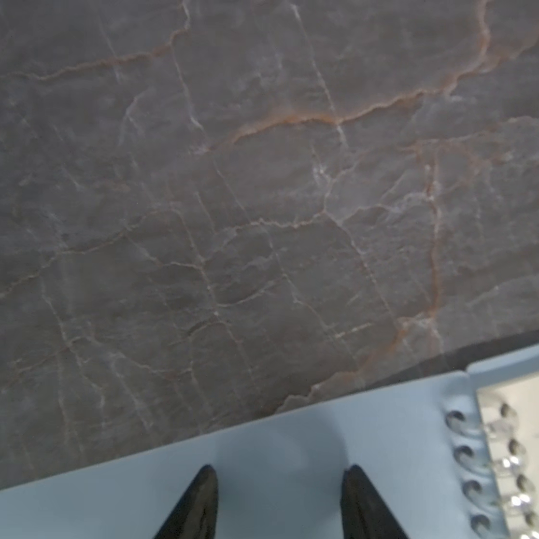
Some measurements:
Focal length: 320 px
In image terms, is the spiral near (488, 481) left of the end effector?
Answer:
No
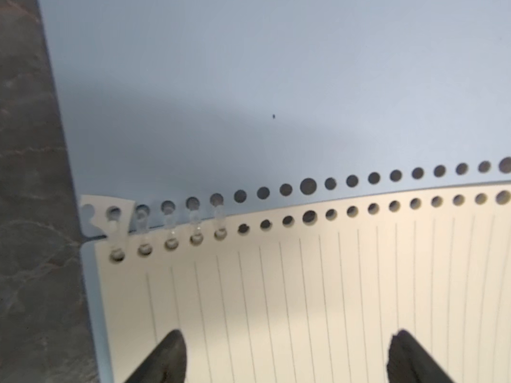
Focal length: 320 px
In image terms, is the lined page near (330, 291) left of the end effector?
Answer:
No
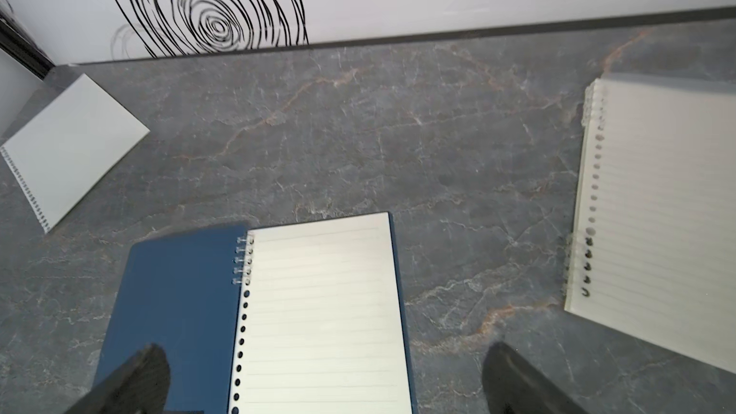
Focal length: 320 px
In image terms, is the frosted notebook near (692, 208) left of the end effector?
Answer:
No
